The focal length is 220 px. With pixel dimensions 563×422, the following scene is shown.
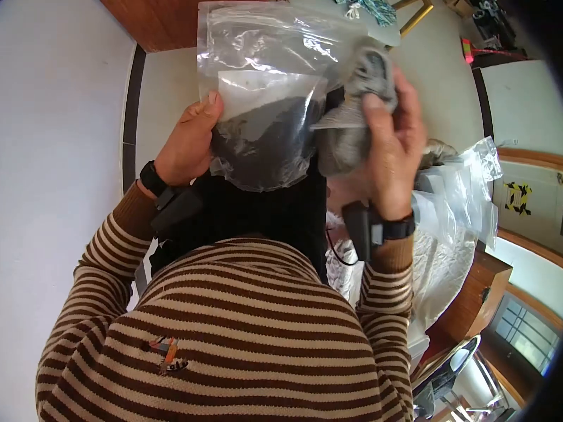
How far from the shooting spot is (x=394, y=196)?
0.213 m

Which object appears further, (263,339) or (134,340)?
(263,339)

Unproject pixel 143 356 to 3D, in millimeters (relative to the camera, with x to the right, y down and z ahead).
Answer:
(-104, 116, 114)

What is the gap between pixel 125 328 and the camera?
0.426 feet

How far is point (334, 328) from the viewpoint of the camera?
7.78 inches

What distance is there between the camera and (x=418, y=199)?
515 millimetres

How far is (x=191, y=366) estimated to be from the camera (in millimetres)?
120

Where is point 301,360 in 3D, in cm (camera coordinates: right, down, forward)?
(2.3, 13.7, 16.4)

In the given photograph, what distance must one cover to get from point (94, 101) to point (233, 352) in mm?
936

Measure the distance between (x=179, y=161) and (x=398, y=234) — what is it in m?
0.269

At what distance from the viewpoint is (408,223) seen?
0.227 metres

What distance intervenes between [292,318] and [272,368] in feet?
0.183

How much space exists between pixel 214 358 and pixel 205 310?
4.5 cm

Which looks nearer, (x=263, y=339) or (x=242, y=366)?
(x=242, y=366)

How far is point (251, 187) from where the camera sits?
306 mm

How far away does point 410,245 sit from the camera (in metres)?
0.244

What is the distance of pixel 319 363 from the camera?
16.5 centimetres

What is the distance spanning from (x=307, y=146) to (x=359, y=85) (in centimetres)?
12.7

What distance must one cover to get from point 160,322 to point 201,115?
0.218 meters

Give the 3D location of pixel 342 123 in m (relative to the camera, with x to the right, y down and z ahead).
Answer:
(0.063, -0.087, 0.200)
